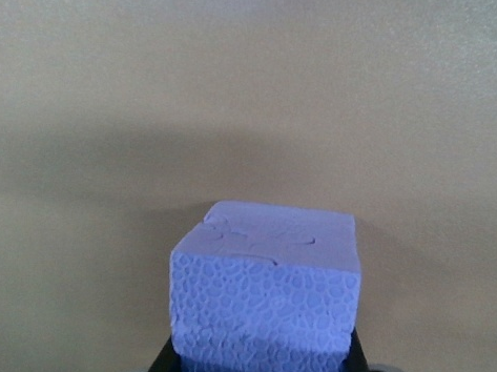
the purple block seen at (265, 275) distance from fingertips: 5cm.
